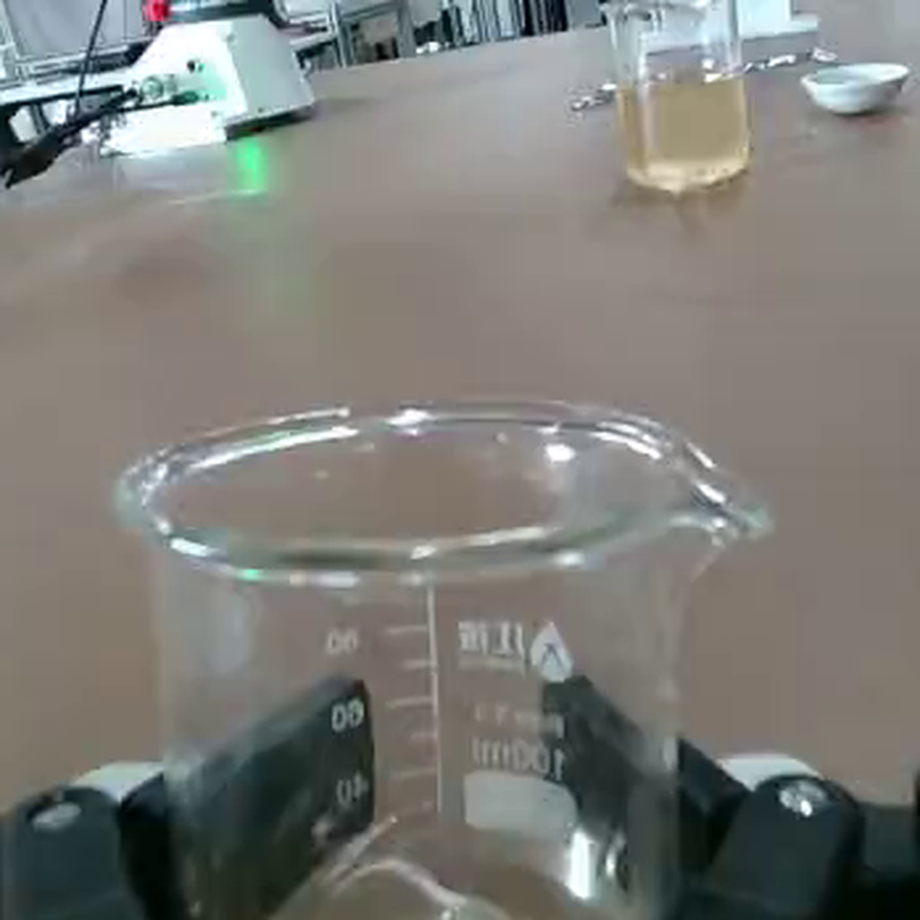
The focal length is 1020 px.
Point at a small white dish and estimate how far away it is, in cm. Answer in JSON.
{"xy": [847, 90], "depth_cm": 65.6}
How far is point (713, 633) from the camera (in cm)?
20.7
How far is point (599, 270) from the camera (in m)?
0.447
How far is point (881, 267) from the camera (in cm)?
39.5
